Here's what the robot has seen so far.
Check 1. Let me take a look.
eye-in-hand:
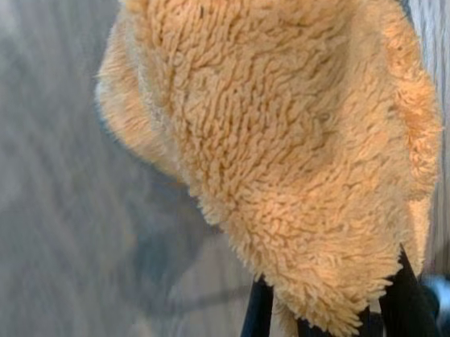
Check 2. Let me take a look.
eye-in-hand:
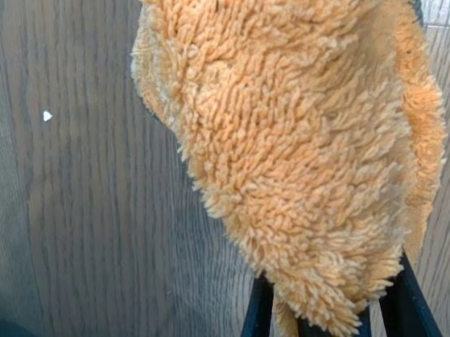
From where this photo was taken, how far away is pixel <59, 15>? 15.9 inches
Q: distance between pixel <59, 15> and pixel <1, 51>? 2.1 inches
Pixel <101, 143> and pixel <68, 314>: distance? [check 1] 3.7 inches
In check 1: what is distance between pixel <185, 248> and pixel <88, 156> 2.6 inches
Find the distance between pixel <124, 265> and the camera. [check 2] 18.5 inches
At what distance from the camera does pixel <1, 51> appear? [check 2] 16.4 inches
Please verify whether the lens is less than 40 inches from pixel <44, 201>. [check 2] Yep
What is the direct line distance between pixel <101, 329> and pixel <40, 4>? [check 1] 6.5 inches
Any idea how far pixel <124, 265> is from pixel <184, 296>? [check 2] 2.4 inches
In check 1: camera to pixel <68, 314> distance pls 11.0 inches
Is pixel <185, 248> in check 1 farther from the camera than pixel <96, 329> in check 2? Nope
